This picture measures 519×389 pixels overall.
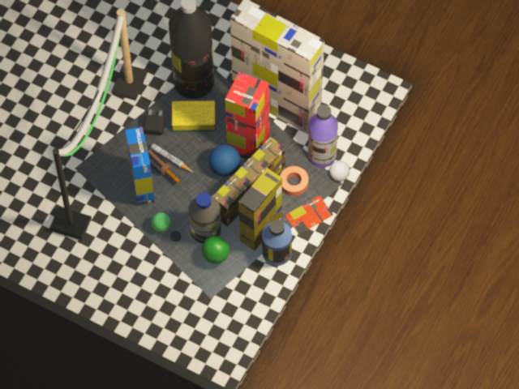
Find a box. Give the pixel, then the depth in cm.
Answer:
[259,207], 400.3 cm

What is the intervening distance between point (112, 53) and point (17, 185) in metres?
0.363

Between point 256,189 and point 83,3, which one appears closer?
point 256,189

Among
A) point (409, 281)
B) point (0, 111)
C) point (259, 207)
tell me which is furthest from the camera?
point (409, 281)

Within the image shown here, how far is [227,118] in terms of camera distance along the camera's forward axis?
4.119 meters

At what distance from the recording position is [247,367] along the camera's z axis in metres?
4.031

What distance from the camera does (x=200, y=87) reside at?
4275 millimetres

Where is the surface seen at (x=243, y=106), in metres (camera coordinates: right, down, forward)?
(-0.032, -0.176, 4.045)

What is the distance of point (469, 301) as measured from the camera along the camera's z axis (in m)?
4.774

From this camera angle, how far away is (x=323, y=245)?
4843mm

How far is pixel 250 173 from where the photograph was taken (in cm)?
412.9

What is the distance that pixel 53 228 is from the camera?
415.6 centimetres

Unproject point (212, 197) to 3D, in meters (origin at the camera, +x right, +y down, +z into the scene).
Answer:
(-0.094, 0.006, 4.091)

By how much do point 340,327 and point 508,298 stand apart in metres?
0.403

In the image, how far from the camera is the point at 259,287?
4109 millimetres

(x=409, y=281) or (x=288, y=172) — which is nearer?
(x=288, y=172)

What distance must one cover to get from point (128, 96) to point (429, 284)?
944mm

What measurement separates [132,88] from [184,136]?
157 millimetres
